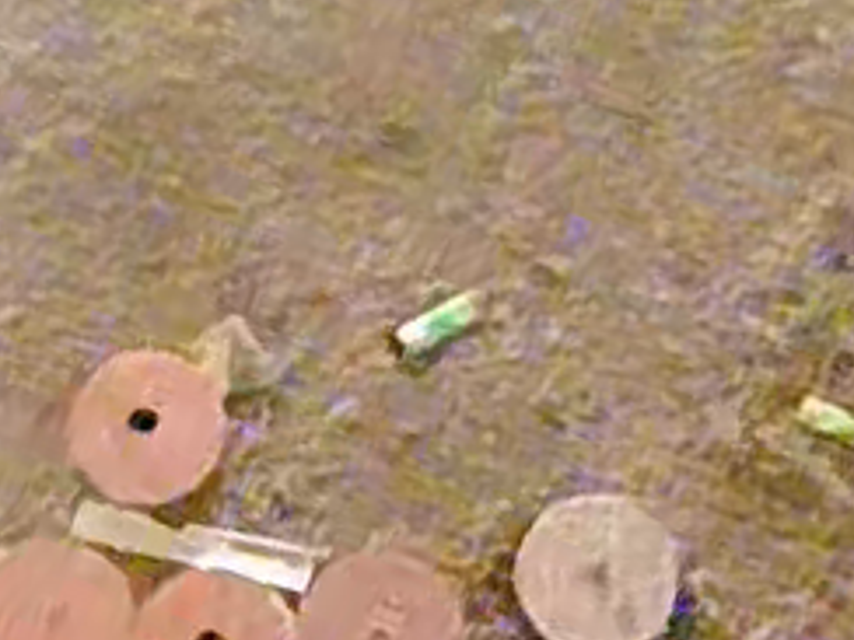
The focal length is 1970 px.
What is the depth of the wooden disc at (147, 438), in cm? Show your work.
Endpoints: (64, 429), (229, 429)
True size ≈ 5.6 cm
Size in the image = 229 − 64 = 165 px
Depth = focal length × true size ÷ size in the image = 1970 × 5.6 ÷ 165 = 66.9 cm
